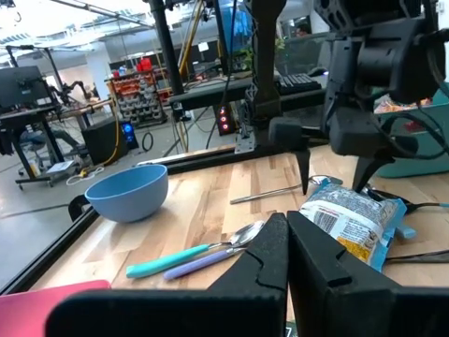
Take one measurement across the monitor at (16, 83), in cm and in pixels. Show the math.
True size ≈ 37.6 cm
Endpoints: (15, 67), (19, 104)
Size in the image = √((19 − 15)² + (104 − 67)²) = 37 px
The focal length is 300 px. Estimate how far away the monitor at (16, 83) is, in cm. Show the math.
Depth = focal length × true size ÷ size in the image = 300 × 37.6 ÷ 37 = 304.9 cm
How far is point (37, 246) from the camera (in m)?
2.07
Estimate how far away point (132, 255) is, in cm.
44.1
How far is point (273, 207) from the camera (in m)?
0.50
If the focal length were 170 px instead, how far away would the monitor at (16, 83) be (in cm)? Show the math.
Depth = focal length × true size ÷ size in the image = 170 × 37.6 ÷ 37 = 172.8 cm
